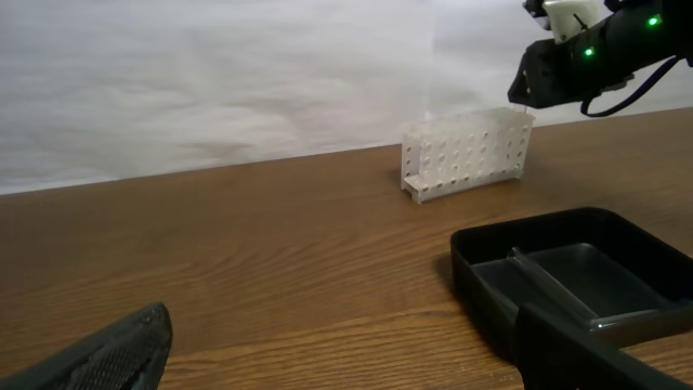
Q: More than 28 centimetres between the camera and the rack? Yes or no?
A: yes
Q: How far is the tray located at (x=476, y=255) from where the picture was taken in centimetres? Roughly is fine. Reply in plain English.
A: I'd say 36 centimetres.
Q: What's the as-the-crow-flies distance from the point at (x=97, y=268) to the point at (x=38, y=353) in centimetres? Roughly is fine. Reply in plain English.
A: Close to 11 centimetres.
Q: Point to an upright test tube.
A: I can't answer that: there isn't an upright test tube in the photo.
